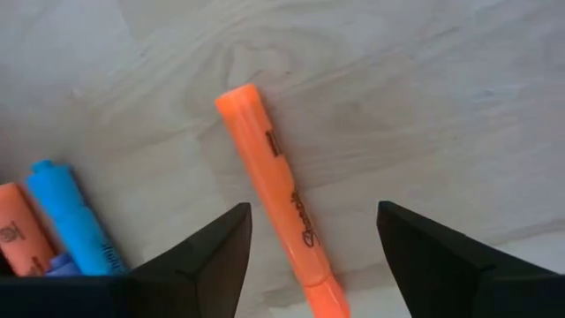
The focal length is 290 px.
Could you check if the orange marker located at 240,105 is to the left or right of the blue marker located at 54,189 in this image?
[A] left
[B] right
Answer:
[B] right
To reach the blue marker located at 54,189, which vertical direction in the picture must the orange marker located at 240,105 travel?
[A] up
[B] down
Answer:
[B] down
